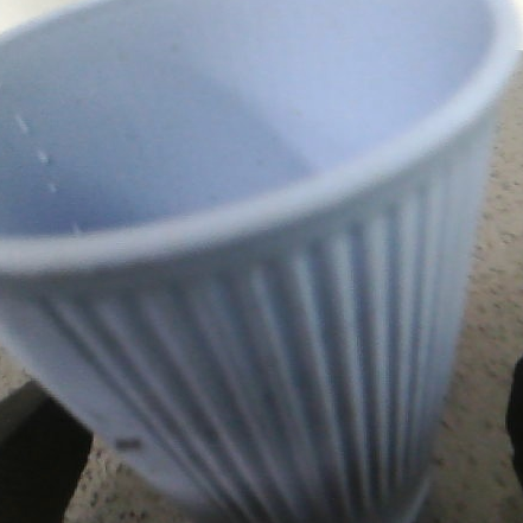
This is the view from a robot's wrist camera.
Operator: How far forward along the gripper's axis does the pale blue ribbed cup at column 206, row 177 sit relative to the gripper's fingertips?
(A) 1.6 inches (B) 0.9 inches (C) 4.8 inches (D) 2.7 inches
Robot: (B)
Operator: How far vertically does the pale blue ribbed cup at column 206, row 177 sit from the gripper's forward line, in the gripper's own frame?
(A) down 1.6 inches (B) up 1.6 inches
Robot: (B)
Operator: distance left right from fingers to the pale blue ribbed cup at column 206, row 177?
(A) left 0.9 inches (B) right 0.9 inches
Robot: (A)
